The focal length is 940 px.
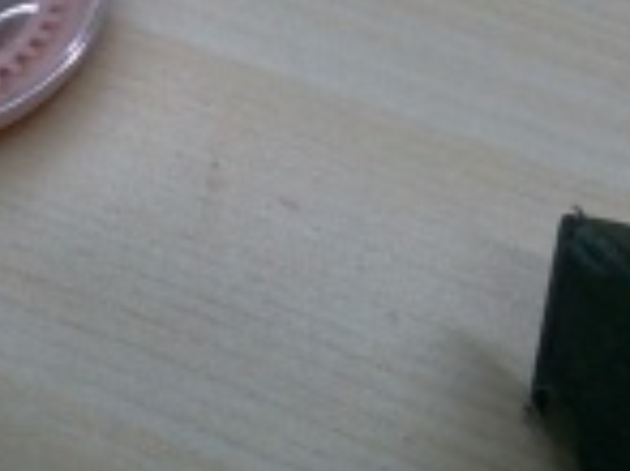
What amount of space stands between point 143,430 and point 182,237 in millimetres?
24

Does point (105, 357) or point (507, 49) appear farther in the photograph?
point (507, 49)

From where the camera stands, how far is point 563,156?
0.130m

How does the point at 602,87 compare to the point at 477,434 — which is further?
the point at 602,87

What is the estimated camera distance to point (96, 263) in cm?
10.9

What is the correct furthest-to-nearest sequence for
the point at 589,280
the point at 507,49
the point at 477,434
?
the point at 507,49 → the point at 477,434 → the point at 589,280

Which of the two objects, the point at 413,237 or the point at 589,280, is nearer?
the point at 589,280

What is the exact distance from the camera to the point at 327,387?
0.109 meters

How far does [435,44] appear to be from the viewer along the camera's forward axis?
13.5 centimetres

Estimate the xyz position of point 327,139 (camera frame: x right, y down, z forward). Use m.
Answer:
(0.001, -0.012, 0.124)

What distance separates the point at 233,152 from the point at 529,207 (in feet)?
0.122

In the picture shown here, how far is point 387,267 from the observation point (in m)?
0.118

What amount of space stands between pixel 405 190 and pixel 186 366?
0.037 metres

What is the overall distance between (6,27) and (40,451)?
5.1 cm

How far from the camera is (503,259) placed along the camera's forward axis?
0.122 m

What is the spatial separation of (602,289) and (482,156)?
4.3 centimetres

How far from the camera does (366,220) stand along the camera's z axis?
0.120m

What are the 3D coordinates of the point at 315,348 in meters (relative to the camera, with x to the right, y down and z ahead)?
(0.000, 0.013, 0.111)

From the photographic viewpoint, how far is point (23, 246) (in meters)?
0.108

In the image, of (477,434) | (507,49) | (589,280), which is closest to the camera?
(589,280)

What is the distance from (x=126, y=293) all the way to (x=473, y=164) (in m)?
0.048

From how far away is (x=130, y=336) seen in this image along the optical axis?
0.349 ft

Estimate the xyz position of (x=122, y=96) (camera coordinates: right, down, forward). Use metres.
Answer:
(-0.025, -0.018, 0.120)
